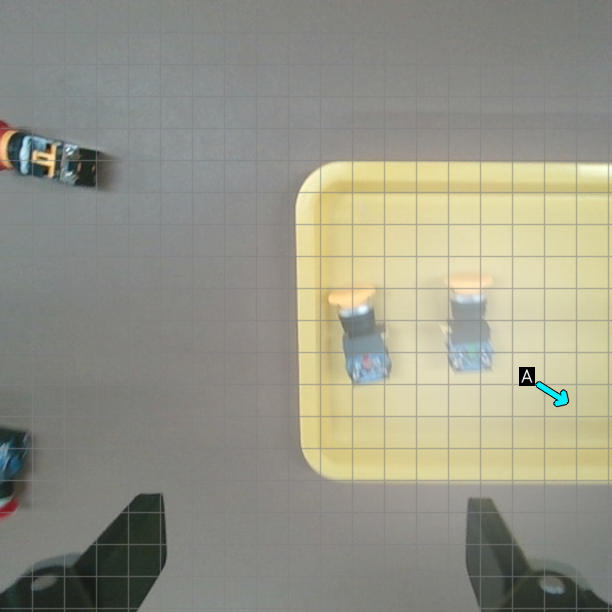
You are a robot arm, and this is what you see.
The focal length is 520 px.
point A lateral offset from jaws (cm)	right: 20
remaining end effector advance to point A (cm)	29
